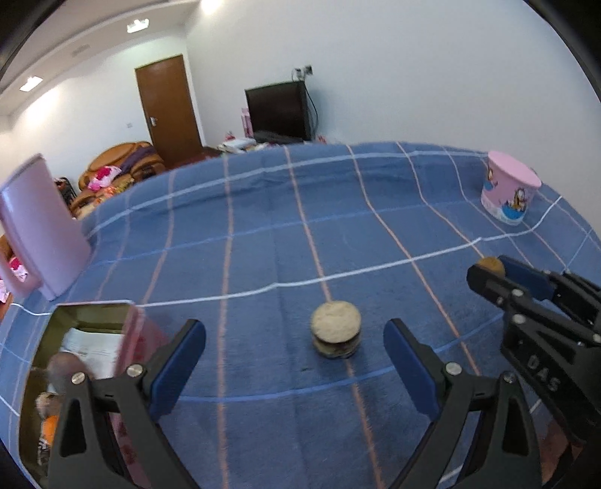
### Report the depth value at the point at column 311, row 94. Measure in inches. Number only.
50.4

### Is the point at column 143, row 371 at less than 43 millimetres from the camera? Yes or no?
No

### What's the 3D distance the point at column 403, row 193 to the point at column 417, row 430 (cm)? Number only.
28.2

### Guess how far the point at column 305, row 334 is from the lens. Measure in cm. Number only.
15.9

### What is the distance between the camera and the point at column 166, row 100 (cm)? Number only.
275.2

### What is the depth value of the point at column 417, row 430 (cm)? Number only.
9.5

